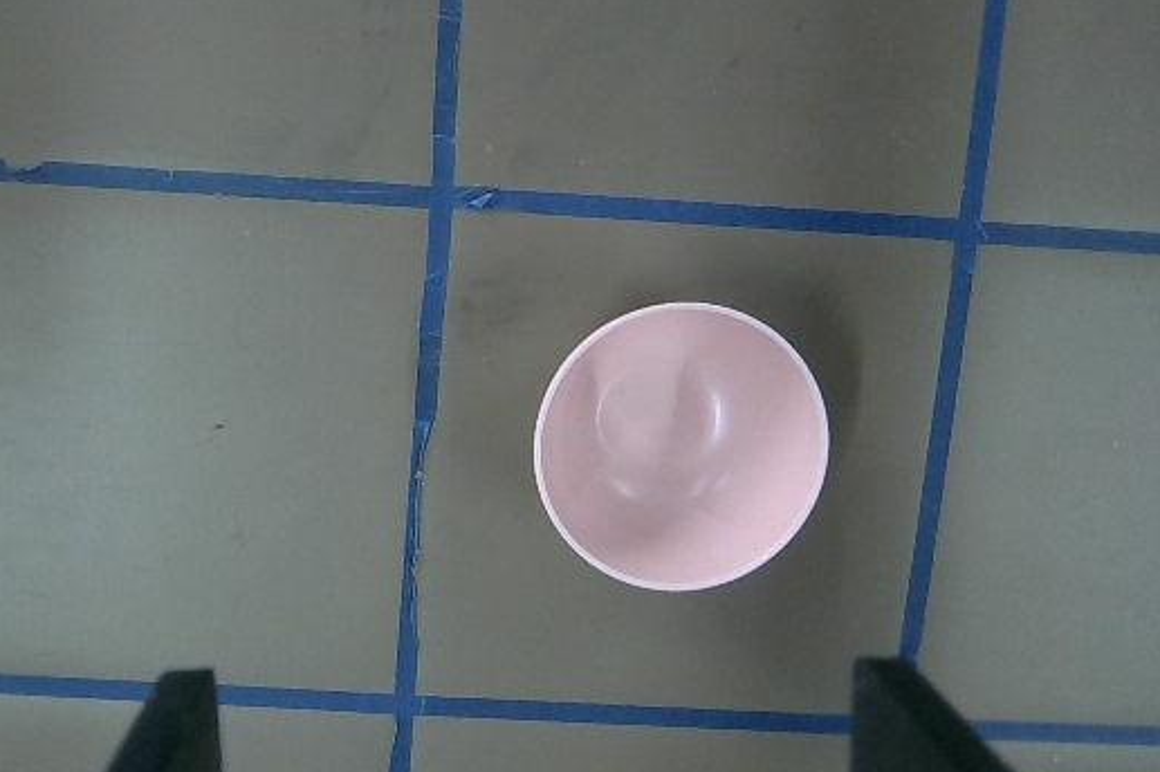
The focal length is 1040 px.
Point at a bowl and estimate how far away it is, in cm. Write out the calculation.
Pixel: (683, 434)
Opposite edges: (680, 304), (680, 589)
Apparent span = 589 - 304 = 285 px
Actual span ≈ 11.9 cm
Distance from the camera = focal length · actual span / apparent span = 1040 · 11.9 / 285 = 43.4 cm
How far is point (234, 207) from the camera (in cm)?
45.5
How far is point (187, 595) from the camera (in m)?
0.480
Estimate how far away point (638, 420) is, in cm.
47.2
